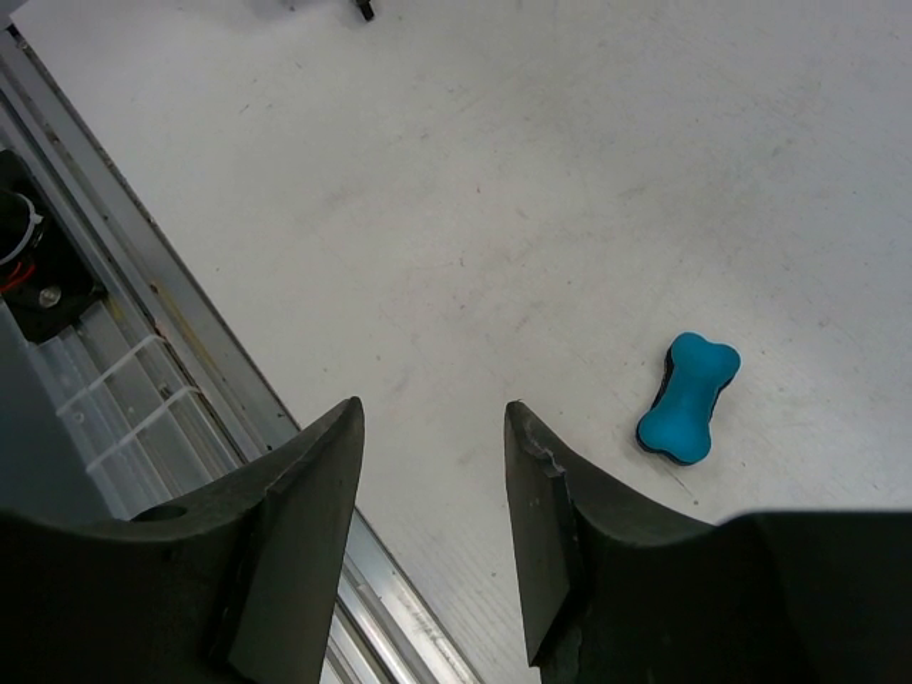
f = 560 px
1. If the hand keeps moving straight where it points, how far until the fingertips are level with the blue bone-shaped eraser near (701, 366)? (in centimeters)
11.1 cm from the fingertips.
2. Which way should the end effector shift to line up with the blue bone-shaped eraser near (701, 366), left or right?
The blue bone-shaped eraser near (701, 366)? right.
